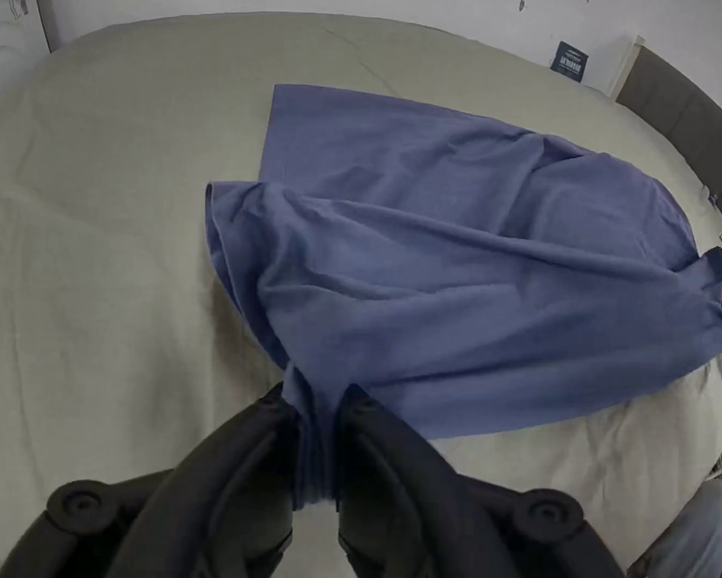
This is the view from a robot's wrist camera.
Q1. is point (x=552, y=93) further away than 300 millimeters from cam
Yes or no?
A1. Yes

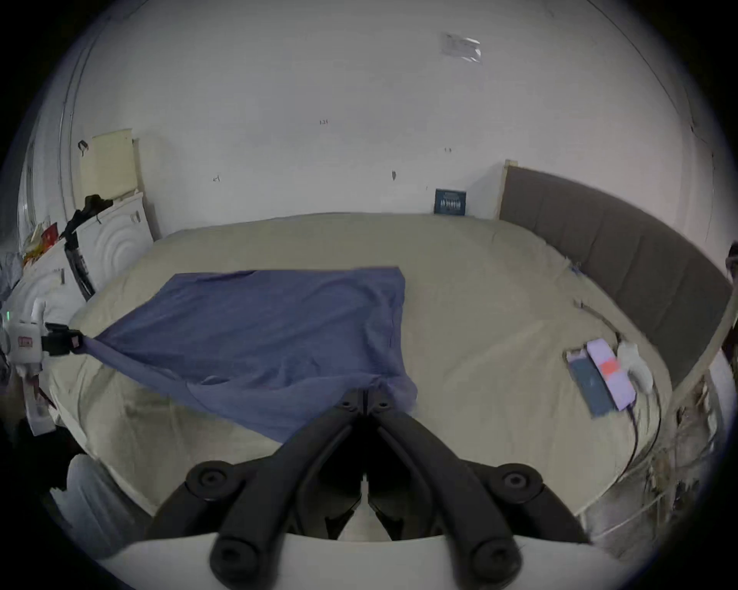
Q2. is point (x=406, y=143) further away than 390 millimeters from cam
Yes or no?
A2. Yes

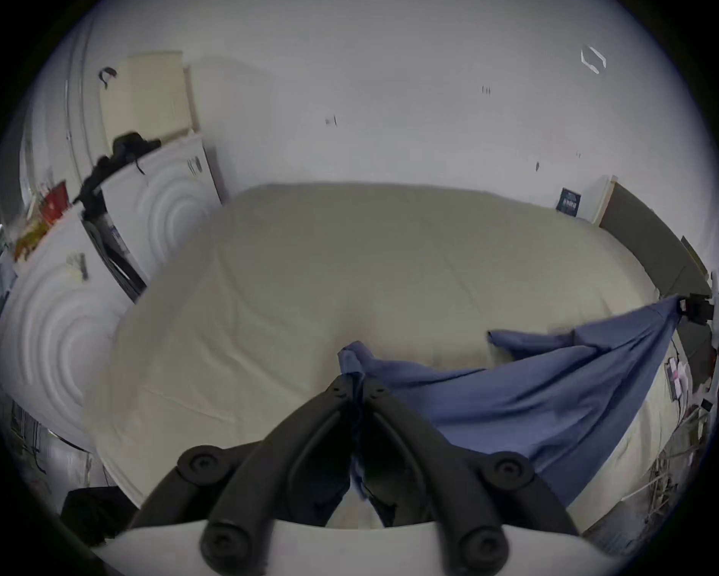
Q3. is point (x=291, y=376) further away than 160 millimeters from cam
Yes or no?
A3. Yes

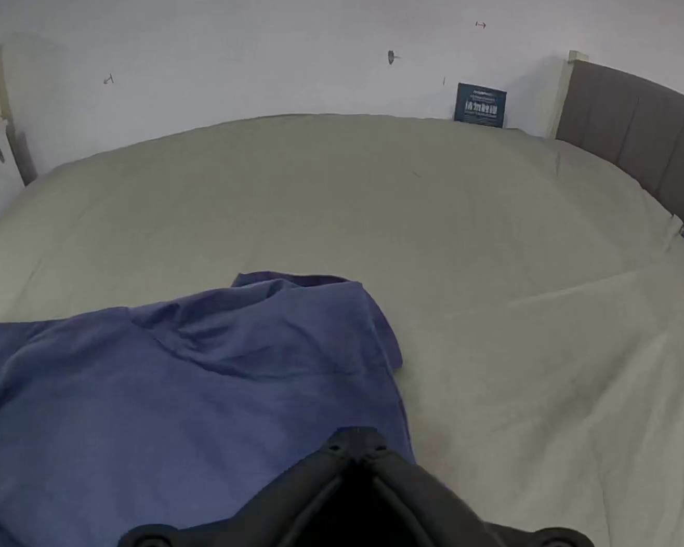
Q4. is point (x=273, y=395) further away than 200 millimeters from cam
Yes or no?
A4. No

